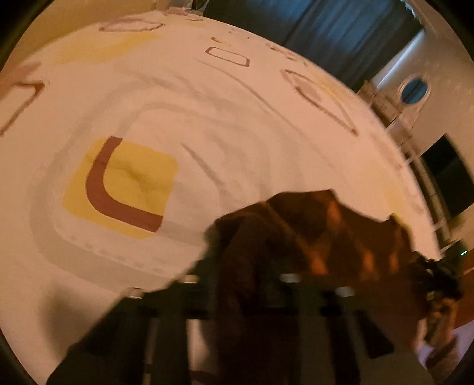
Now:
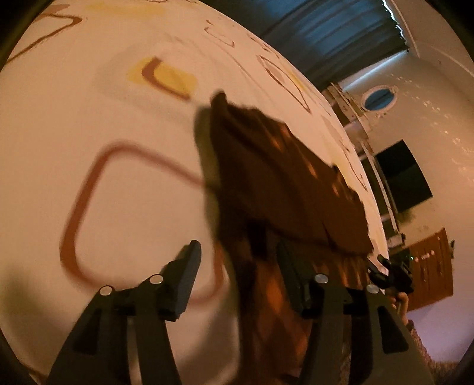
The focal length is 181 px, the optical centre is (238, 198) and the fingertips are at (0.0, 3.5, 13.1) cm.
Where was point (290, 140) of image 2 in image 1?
[341, 227]
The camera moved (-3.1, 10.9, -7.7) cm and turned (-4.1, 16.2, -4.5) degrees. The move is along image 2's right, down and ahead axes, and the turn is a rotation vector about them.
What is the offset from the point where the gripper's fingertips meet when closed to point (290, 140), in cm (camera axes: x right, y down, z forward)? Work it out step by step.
Match in image 1: (341, 227)
Lens distortion: too large to triangulate
Estimated depth ≈ 26.9 cm
Right of the camera ≈ 8.2 cm
Down from the camera ≈ -9.1 cm
Offset = (right, down, depth) - fingertips = (8.2, -9.1, 26.9) - (0.0, 3.5, 13.1) = (8.2, -12.6, 13.8) cm
Between the fingers? no
